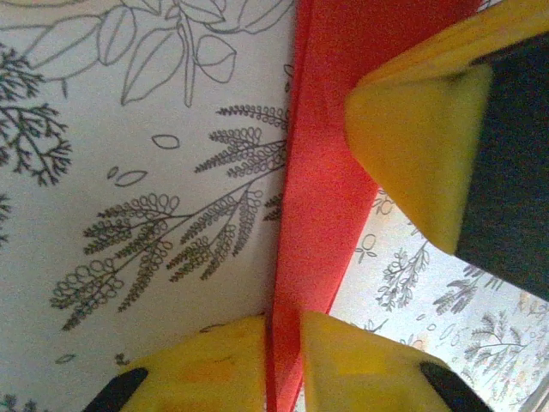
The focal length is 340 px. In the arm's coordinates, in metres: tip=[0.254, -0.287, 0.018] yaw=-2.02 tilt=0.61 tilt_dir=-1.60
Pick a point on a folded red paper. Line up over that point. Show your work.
Folded red paper: at (322, 171)
Going straight down, the gripper lands at: (280, 325)
Error right in the picture ≈ 0.012 m
Error up in the picture ≈ 0.044 m
Picture right, in the arm's axes = (cos(yaw), sin(yaw)) = (cos(-2.02), sin(-2.02)) = (-0.434, -0.901)
Picture up, in the arm's axes = (-sin(yaw), cos(yaw)) = (0.901, -0.434)
Move = error right · picture right + error up · picture up = 0.012 · (-0.434, -0.901) + 0.044 · (0.901, -0.434) = (0.034, -0.030) m
New position = tip + move = (0.254, -0.287) + (0.034, -0.030) = (0.288, -0.317) m
Distance to move = √(0.034² + (-0.030)²) = 0.045 m
Lined up already (within 0.02 m)? 0.045 ≥ 0.02, so no
